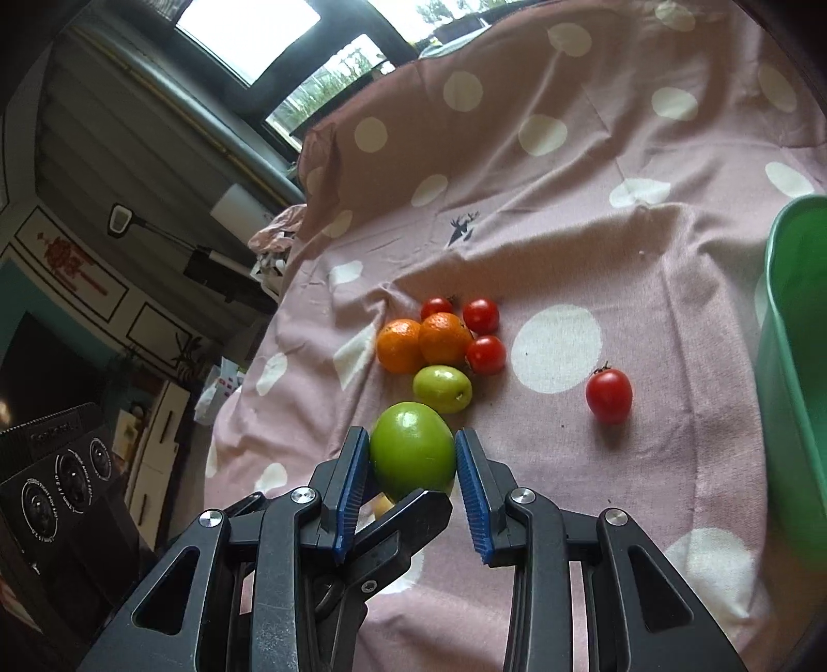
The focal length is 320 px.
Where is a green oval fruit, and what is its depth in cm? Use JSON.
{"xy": [443, 388], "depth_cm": 20.7}
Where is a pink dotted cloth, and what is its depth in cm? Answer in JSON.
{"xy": [595, 169], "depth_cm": 25.2}
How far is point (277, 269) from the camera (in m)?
0.672
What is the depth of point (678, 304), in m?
0.139
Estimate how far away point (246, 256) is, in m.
1.212
